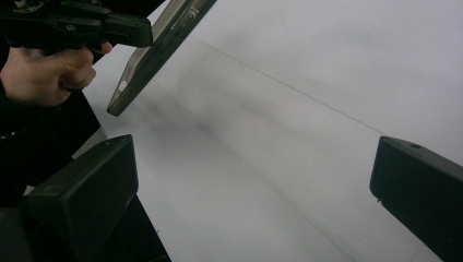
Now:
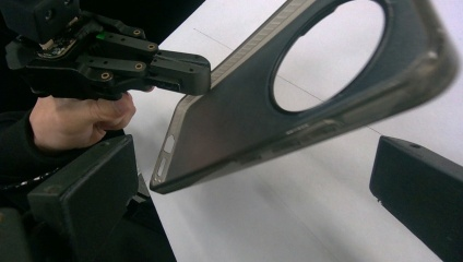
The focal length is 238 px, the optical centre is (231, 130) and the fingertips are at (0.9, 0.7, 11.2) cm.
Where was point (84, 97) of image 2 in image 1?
[51, 52]
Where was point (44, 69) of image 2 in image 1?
[19, 20]
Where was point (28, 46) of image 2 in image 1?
[6, 4]
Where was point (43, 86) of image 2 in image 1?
[16, 38]
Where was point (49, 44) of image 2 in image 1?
[23, 3]
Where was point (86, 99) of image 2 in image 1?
[53, 54]
